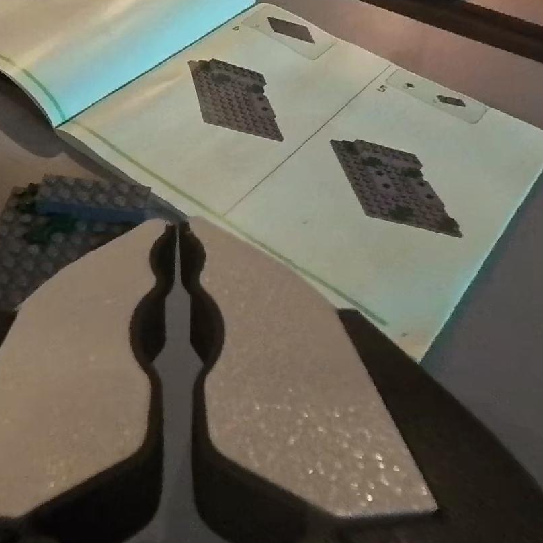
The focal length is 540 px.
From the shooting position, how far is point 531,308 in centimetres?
24.5

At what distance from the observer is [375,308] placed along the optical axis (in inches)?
8.94

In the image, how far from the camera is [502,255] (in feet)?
0.855

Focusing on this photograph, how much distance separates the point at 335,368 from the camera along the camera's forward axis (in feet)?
0.287

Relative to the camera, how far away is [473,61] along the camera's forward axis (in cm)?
35.7

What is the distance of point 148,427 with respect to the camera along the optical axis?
73 millimetres
